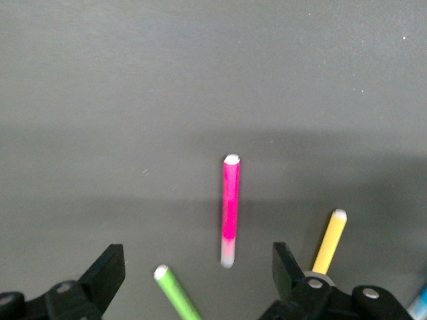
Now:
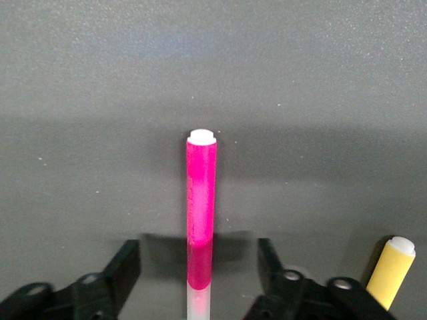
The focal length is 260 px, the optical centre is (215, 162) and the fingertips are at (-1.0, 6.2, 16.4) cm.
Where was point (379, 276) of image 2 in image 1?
[328, 233]
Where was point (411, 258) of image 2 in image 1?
[344, 222]
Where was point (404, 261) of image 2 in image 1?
[340, 223]
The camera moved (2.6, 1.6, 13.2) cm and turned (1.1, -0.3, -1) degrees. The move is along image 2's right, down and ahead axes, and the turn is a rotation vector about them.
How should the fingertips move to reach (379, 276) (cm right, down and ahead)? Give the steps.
In image 1: (328, 233)
Lens distortion: small
With the camera's turn undone = (328, 233) rotated by (-1.1, 0.3, 1) degrees = (329, 241)
Shift in x = 329 - 379 = -50 px
Pixels from centre = 329 - 215 = 114 px
Depth = (focal length * move right - pixels from centre * move ahead) / shift = (260 * 2.6 - 114 * 13.2) / (-50) = (676 - 1504.8) / (-50) = -828.8 / (-50) = 16.6 cm
Right of the camera: about 10.7 cm
Down from the camera: about 7.3 cm
From the fingertips = (right, down, depth) - fingertips = (10.7, 7.3, 16.6) - (-1.0, 6.2, 16.4) = (11.7, 1.1, 0.2) cm
Between the fingers? no
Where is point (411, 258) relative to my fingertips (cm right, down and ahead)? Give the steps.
In image 1: (344, 222)
Lens distortion: small
With the camera's turn undone = (344, 222) rotated by (-1.1, 0.3, 1) degrees = (345, 230)
Shift in x = 345 - 411 = -66 px
Pixels from centre = 345 - 215 = 130 px
Depth = (focal length * move right - pixels from centre * move ahead) / shift = (260 * 2.6 - 130 * 13.2) / (-66) = (676 - 1716) / (-66) = -1040 / (-66) = 15.8 cm
Right of the camera: about 12.1 cm
Down from the camera: about 5.9 cm
From the fingertips = (right, down, depth) - fingertips = (12.1, 5.9, 15.8) - (-1.0, 6.2, 16.4) = (13.1, -0.3, -0.6) cm
Between the fingers? no
